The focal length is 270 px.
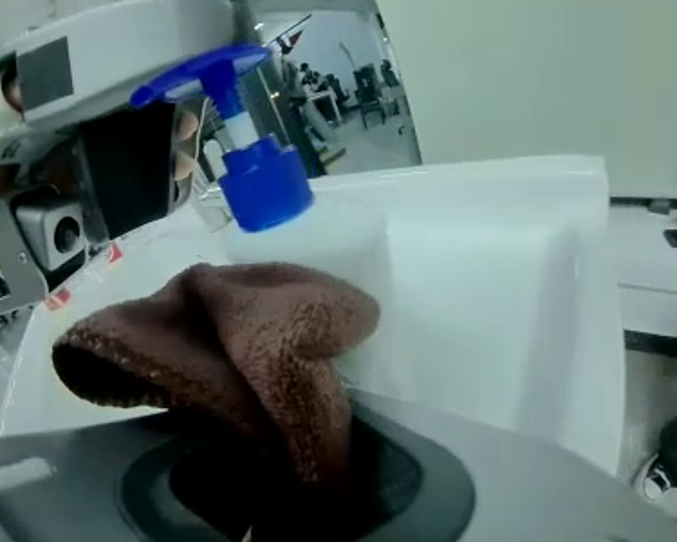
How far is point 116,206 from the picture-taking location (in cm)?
10.3

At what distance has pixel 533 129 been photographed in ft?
2.206

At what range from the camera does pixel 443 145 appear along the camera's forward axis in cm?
84.9

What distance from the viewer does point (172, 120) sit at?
9.1 cm

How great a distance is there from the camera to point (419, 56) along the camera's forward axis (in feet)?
2.257

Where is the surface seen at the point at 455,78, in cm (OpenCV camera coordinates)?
(36.4, -56.9, 68.4)

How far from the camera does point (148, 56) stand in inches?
2.07

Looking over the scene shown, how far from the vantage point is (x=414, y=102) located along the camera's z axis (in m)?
0.791

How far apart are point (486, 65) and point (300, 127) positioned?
104.3cm

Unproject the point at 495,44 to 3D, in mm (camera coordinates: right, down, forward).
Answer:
(450, -613, 564)

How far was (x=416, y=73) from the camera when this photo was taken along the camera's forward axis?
0.727m

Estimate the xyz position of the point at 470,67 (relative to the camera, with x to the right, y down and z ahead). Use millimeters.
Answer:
(398, -582, 643)

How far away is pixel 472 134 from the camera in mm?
781
